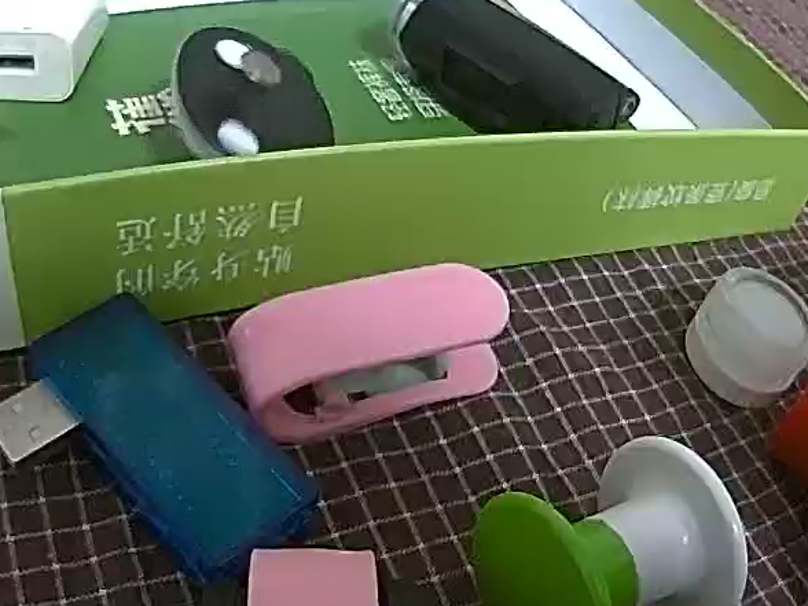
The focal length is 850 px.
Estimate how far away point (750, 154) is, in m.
0.175
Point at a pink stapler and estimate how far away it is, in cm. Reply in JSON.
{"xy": [374, 348], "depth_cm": 13.8}
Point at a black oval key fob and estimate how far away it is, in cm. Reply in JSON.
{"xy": [250, 94], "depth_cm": 17.3}
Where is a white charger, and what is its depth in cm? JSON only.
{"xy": [24, 59], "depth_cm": 19.5}
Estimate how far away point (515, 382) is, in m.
0.161
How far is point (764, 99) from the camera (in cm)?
20.4
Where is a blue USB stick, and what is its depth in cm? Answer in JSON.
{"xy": [168, 437], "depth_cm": 13.0}
